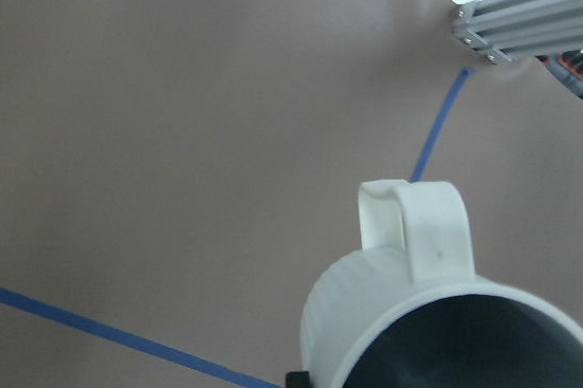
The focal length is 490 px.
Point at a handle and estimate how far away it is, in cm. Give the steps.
Location: (419, 218)
Opposite edges: (412, 184), (419, 280)
Size in the image = √((419 − 412)² + (280 − 184)²) = 96 px
Actual size ≈ 2.8 cm
Depth = focal length × actual size / size in the image = 490 × 2.8 / 96 = 14.3 cm
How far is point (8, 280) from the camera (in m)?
0.36
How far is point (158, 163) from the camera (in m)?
0.40
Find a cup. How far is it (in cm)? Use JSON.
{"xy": [402, 287], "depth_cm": 14.2}
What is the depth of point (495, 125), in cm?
49.1
